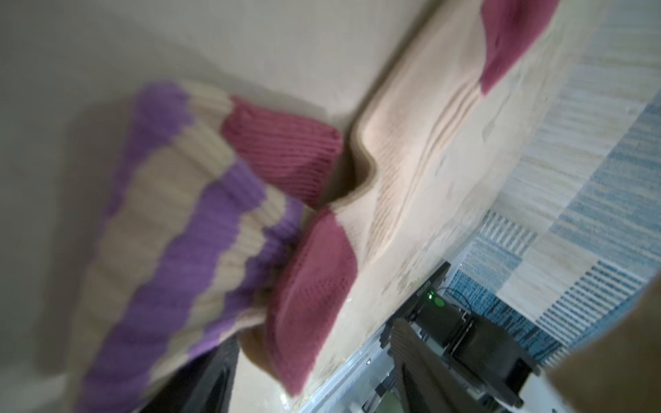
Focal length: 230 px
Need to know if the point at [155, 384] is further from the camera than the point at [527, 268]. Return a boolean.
false
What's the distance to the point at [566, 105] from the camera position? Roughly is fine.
About 425 mm from the camera.
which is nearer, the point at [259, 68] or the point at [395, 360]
The point at [259, 68] is in front.
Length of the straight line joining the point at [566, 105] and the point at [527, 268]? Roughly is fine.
I'd say 344 mm.
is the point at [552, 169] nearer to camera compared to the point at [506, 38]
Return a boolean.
false
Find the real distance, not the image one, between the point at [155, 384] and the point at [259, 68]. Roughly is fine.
Somewhere around 82 mm.
